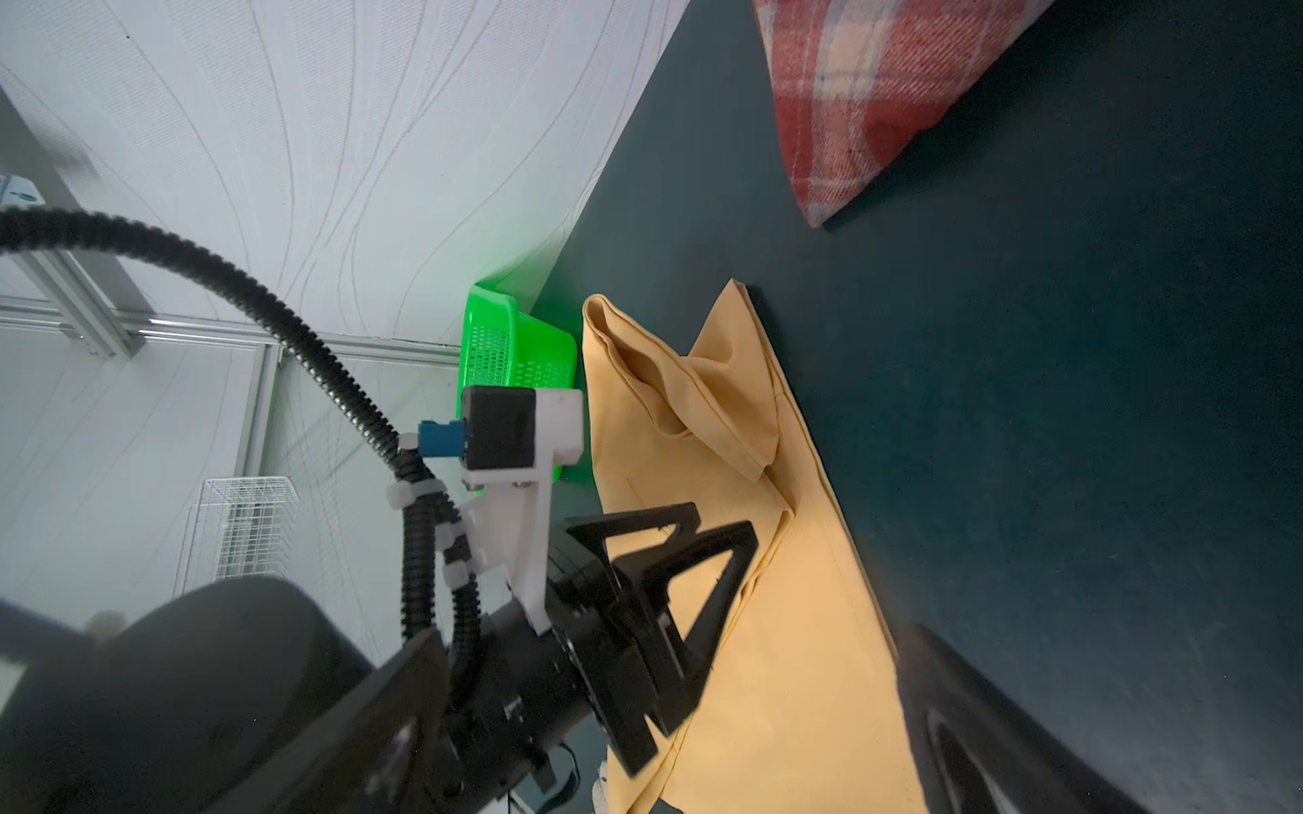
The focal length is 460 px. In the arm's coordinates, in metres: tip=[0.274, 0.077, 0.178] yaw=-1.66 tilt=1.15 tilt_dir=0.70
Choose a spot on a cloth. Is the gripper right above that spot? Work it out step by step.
Cloth: pixel (789, 739)
Spot straight below the gripper: (1021, 581)
Error right in the picture ≈ -0.134 m
Error up in the picture ≈ -0.097 m
Picture right, in the arm's axes = (cos(yaw), sin(yaw)) = (cos(-1.66), sin(-1.66)) = (-0.089, -0.996)
Picture up, in the arm's axes = (-sin(yaw), cos(yaw)) = (0.996, -0.089)
Move = error right × picture right + error up × picture up = -0.134 × (-0.089, -0.996) + (-0.097) × (0.996, -0.089) = (-0.085, 0.142) m
Goal = tip + move = (0.274, 0.077) + (-0.085, 0.142) = (0.189, 0.219) m
Distance to move = √((-0.085)² + 0.142²) = 0.165 m
Lined up (within 0.02 m)? 0.165 ≥ 0.02, so no
